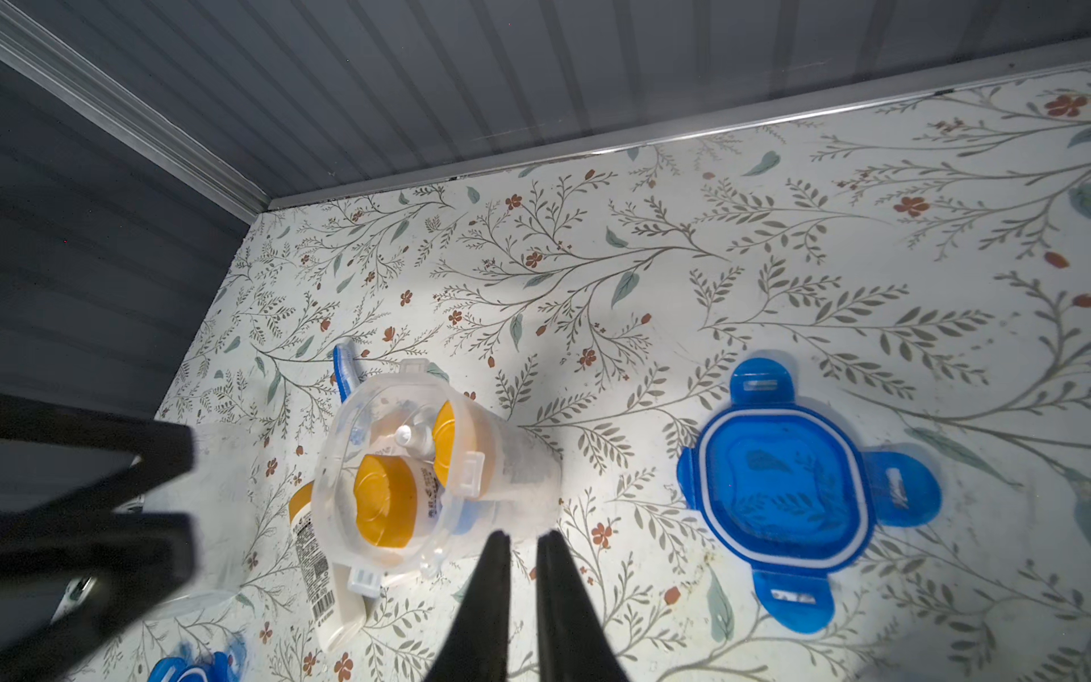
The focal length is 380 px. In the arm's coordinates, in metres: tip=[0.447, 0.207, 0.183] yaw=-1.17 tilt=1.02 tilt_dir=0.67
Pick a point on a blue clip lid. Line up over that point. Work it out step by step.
Blue clip lid: at (790, 495)
Where the gripper would land: (644, 557)
Offset right in the image ≈ 0.085 m
Offset up in the image ≈ 0.028 m
Image right, in the arm's axes = (cos(yaw), sin(yaw)) = (cos(-1.17), sin(-1.17)) = (0.390, -0.921)
Image up, in the arm's axes = (-sin(yaw), cos(yaw)) = (0.921, 0.390)
Move = offset right · image right + offset up · image up = 0.085 · (0.390, -0.921) + 0.028 · (0.921, 0.390) = (0.059, -0.067) m
New position = tip + move = (0.447, 0.207) + (0.059, -0.067) = (0.506, 0.140) m
Distance to move = √(0.059² + (-0.067)²) = 0.089 m
Already lined up (within 0.02 m)? 0.089 ≥ 0.02, so no
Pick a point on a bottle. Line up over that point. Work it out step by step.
Bottle: at (338, 609)
Where the gripper would land: (644, 557)
Offset right in the image ≈ -0.214 m
Offset up in the image ≈ -0.032 m
Image right, in the arm's axes = (cos(yaw), sin(yaw)) = (cos(-1.17), sin(-1.17)) = (0.390, -0.921)
Image up, in the arm's axes = (-sin(yaw), cos(yaw)) = (0.921, 0.390)
Move = offset right · image right + offset up · image up = -0.214 · (0.390, -0.921) + (-0.032) · (0.921, 0.390) = (-0.113, 0.185) m
New position = tip + move = (0.447, 0.207) + (-0.113, 0.185) = (0.334, 0.392) m
Distance to move = √((-0.113)² + 0.185²) = 0.217 m
Already lined up (within 0.02 m)? 0.217 ≥ 0.02, so no
